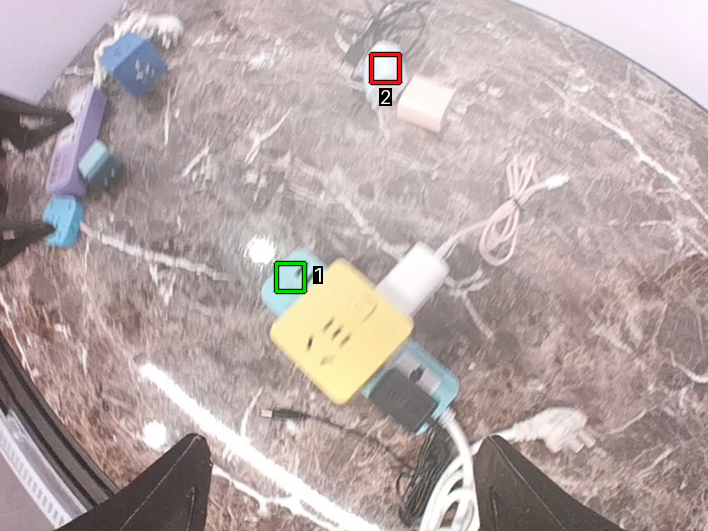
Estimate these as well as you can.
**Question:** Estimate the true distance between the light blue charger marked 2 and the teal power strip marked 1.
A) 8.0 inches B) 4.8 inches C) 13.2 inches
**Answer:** A

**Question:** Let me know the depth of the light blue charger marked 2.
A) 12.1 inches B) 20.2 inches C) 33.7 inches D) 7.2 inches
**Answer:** A

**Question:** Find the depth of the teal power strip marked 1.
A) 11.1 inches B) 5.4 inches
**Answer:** A

